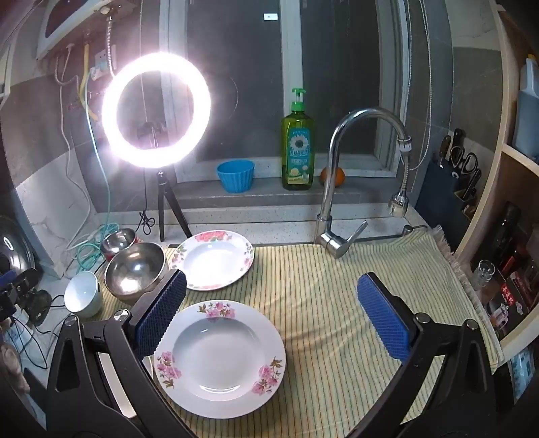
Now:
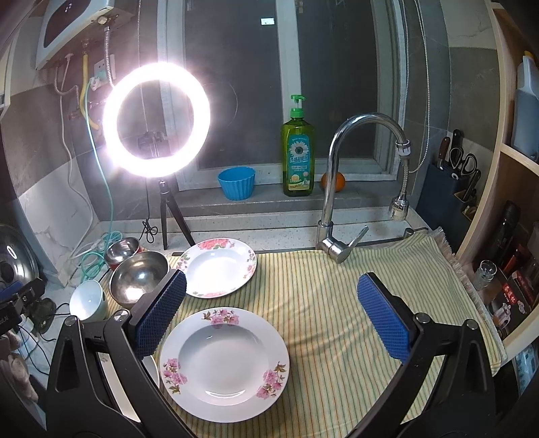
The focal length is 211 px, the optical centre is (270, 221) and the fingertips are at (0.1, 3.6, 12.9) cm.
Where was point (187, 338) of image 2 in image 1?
[182, 331]
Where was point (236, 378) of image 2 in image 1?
[232, 373]
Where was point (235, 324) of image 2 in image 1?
[232, 318]
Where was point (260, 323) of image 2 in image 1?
[257, 317]
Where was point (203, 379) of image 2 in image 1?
[198, 374]
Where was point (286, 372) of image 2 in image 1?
[282, 368]
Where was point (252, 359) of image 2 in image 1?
[247, 354]
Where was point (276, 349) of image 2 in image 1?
[272, 344]
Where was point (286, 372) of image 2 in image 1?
[283, 368]
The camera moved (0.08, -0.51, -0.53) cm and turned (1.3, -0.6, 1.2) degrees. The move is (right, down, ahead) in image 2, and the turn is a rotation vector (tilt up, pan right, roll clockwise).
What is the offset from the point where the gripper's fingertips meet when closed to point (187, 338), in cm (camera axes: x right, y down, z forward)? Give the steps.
Same point in image 1: (182, 331)
Lens distortion: too large to triangulate
Estimated depth ≈ 28.7 cm
Right of the camera ≈ -13.7 cm
Down from the camera ≈ 19.2 cm
From the fingertips = (right, down, depth) - fingertips = (-13.7, 19.2, 28.7) - (0.1, 3.6, 12.9) = (-13.8, 15.6, 15.8) cm
Would the fingertips close on that exact spot? no
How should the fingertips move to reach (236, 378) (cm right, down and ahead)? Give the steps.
Same point in image 1: (232, 373)
Lens distortion: too large to triangulate
Estimated depth ≈ 24.7 cm
Right of the camera ≈ -5.0 cm
Down from the camera ≈ 23.3 cm
From the fingertips = (right, down, depth) - fingertips = (-5.0, 23.3, 24.7) - (0.1, 3.6, 12.9) = (-5.1, 19.7, 11.8) cm
Would the fingertips close on that exact spot? no
